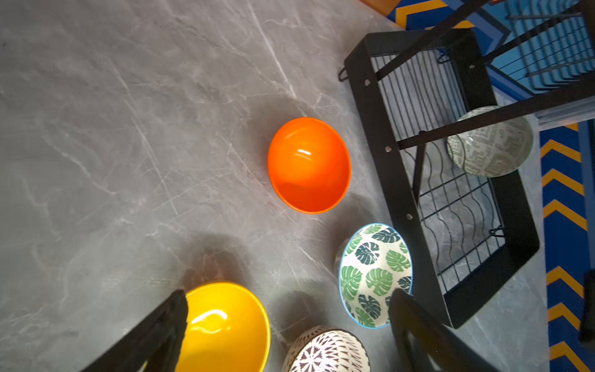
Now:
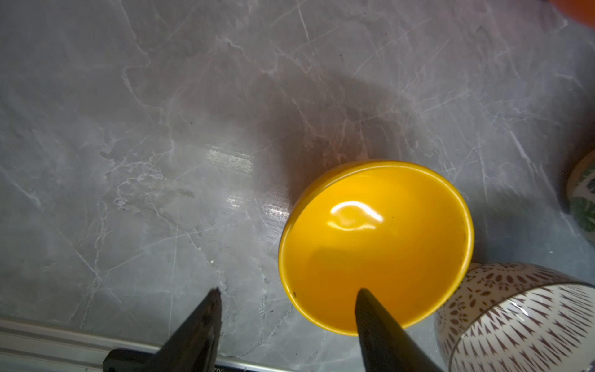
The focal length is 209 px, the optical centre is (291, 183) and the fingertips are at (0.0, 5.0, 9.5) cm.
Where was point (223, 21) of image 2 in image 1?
[121, 210]
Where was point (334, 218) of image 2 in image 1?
[203, 325]
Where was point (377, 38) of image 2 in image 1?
[217, 211]
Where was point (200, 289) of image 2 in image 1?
out of view
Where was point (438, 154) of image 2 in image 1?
[265, 266]
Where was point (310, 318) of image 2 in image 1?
out of view
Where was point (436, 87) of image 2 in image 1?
[254, 231]
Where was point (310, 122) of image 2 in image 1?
[181, 260]
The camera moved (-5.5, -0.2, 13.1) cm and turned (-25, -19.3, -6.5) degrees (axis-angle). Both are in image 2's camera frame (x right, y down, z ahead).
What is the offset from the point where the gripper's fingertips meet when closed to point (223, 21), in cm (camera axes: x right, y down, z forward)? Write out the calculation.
Match in image 1: (121, 210)
Lens distortion: small, but non-square pixels can throw off triangulation
Depth ≈ 13.4 cm
Right of the camera ≈ -4.3 cm
Down from the camera ≈ -9.8 cm
Offset = (right, down, depth) - fingertips = (-4.3, -9.8, 13.4) - (0.0, 5.0, 9.5) = (-4.3, -14.8, 3.9) cm
Between the fingers? no
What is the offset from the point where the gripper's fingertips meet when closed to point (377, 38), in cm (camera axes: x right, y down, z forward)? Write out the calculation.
Match in image 1: (217, 211)
Lens distortion: small
Corrected for the turn = (217, 211) rotated by (25, 19.3, 6.5) degrees = (292, 113)
Disparity in x = 292 - 377 = -85 px
Pixels from centre = 292 - 291 = 1 px
Depth = (focal length × move right - pixels from centre × move ahead) / disparity = (209 × (-5.5) - 1 × 13.1) / (-85) = (-1149.5 - 13.1) / (-85) = -1162.6 / (-85) = 13.7 cm
Right of the camera ≈ 5.6 cm
Down from the camera ≈ -9.0 cm
Offset = (right, down, depth) - fingertips = (5.6, -9.0, 13.7) - (0.0, 5.0, 9.5) = (5.6, -14.0, 4.2) cm
Between the fingers? no
